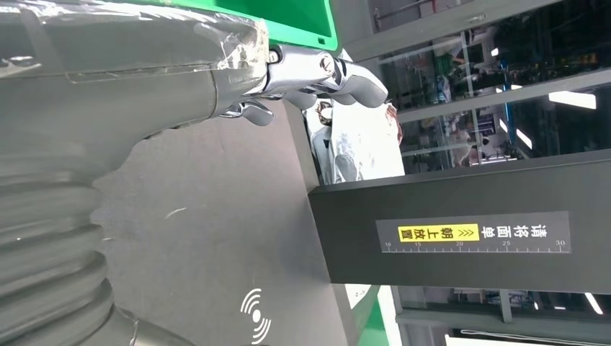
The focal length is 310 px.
| camera distance difference the point at (305, 23) vs the point at (530, 177) | 9.3 cm |
| measured depth of the point at (589, 265) | 32.5 cm |
| the point at (530, 177) ↔ the point at (305, 23) distance | 33.0 cm |
| the point at (527, 173)–the point at (575, 244) distance | 9.0 cm |
